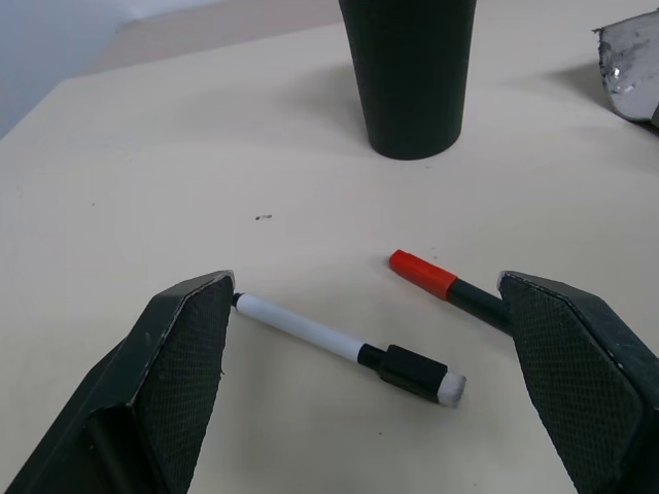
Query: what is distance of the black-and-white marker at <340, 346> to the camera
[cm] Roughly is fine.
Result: 17 centimetres
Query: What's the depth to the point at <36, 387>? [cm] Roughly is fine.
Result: 18 centimetres
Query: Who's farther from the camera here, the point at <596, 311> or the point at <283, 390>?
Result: the point at <283, 390>
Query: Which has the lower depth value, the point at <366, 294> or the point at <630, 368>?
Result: the point at <630, 368>
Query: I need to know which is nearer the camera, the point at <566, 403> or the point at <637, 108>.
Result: the point at <566, 403>
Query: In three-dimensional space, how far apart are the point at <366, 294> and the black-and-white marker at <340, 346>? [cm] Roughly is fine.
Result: 3 centimetres
